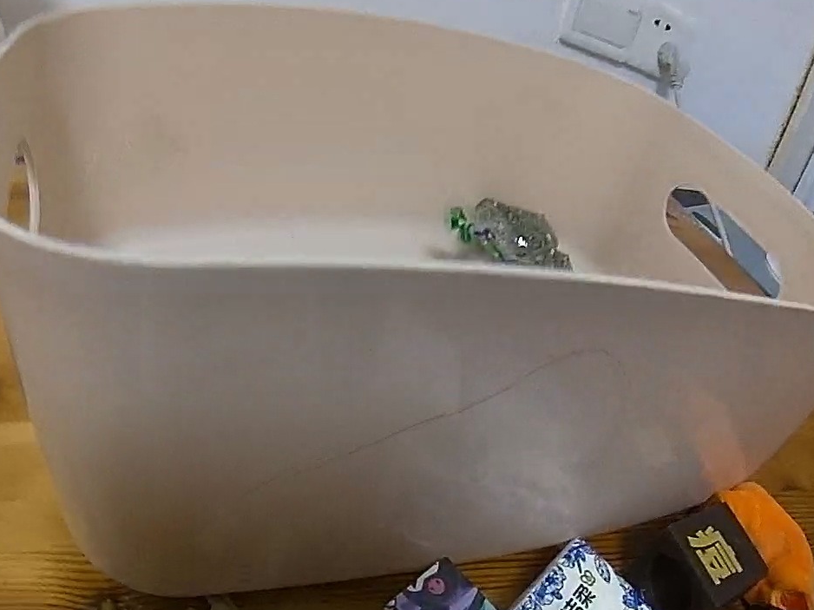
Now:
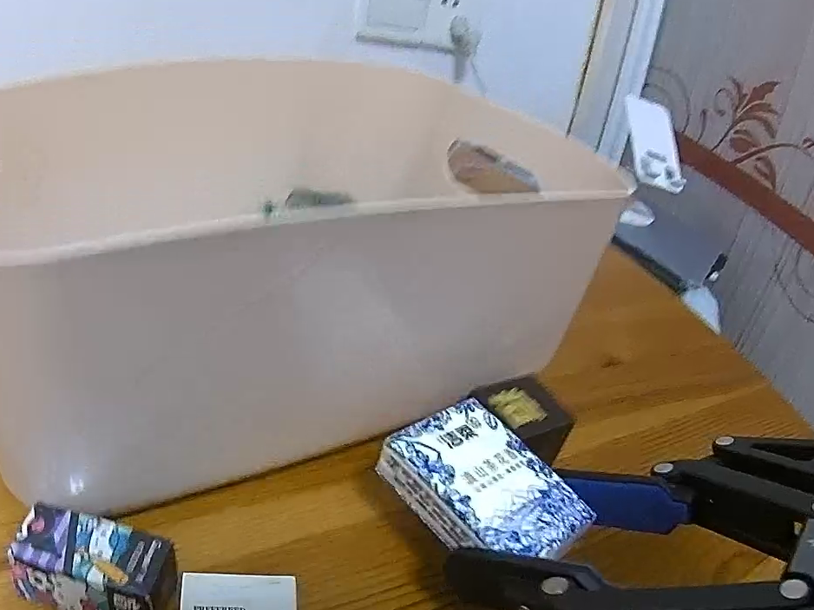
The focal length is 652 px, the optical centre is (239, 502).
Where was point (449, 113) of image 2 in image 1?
[676, 146]
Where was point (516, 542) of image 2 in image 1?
out of view
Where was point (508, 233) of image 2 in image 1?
[775, 346]
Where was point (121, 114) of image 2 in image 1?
[299, 64]
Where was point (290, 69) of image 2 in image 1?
[506, 55]
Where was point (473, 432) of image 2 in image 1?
moved
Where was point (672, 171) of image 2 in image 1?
out of view
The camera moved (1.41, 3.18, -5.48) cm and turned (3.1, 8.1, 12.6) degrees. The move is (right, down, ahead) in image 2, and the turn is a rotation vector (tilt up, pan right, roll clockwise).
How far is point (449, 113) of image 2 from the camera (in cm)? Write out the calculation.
Same point in image 1: (676, 146)
Lens distortion: too large to triangulate
Depth: about 31.0 cm
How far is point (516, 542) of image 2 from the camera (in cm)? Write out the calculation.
Same point in image 1: out of view, so can't triangulate
Depth: about 17.6 cm
